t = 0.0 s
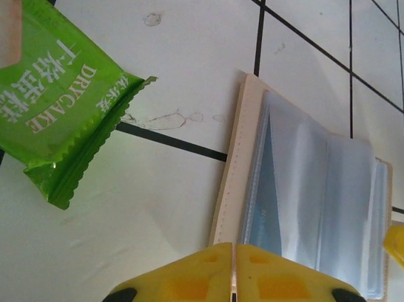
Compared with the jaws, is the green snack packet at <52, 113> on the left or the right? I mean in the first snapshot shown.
Left, that's it.
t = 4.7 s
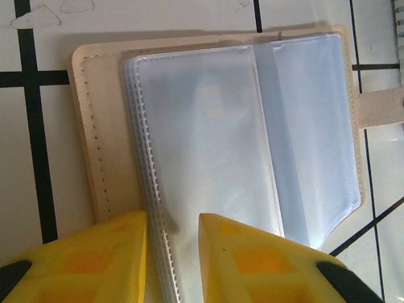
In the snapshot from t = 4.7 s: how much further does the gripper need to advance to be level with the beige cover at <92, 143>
I'd say 0.3in.
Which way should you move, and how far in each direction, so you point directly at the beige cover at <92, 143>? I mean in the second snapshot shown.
I'd say 0.9in to the left and 1.0in up.
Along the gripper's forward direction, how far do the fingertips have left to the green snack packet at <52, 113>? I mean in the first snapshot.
Looks like 0.5in.
